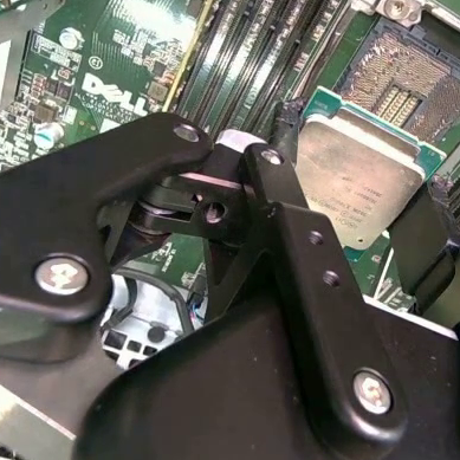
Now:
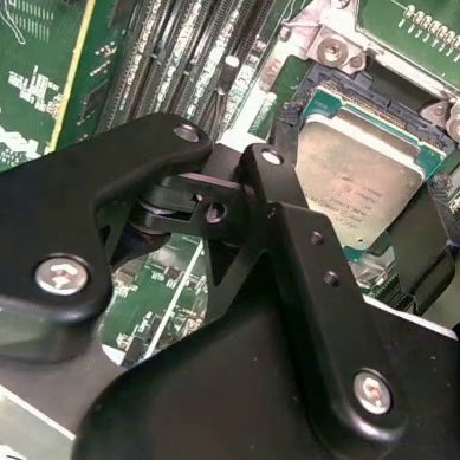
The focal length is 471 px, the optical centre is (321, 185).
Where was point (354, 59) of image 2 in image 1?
[411, 14]
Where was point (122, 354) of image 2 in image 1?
[186, 291]
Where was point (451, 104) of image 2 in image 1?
out of view
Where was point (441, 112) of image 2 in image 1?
out of view
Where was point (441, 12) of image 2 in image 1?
out of view
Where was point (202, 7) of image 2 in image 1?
out of view
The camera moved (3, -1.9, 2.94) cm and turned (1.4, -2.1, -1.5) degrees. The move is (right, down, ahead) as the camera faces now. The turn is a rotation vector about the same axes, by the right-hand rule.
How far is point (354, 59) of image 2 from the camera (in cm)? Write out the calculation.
Same point in image 1: (411, 14)
Lens distortion: small
With the camera's turn undone = (411, 14) rotated by (-1.4, 2.1, 1.5) degrees = (432, 28)
Shift in x = 432 - 354 = 78 px
Pixels from centre = 432 - 321 = 111 px
Depth = (focal length × move right - pixels from centre × move ahead) / shift = (471 × 3 - 111 × 2.94) / 78 = (1413 - 326.34) / 78 = 1086.66 / 78 = 13.9 cm
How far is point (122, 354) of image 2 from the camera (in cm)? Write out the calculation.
Same point in image 1: (186, 291)
Lens distortion: small
With the camera's turn undone = (186, 291) rotated by (-1.4, 2.1, 1.5) degrees = (201, 299)
Shift in x = 201 - 122 = 79 px
Pixels from centre = 201 - 321 = -120 px
Depth = (focal length × move right - pixels from centre × move ahead) / shift = (471 × 3 - (-120) × 2.94) / 79 = (1413 - (-352.8)) / 79 = 1765.8 / 79 = 22.4 cm
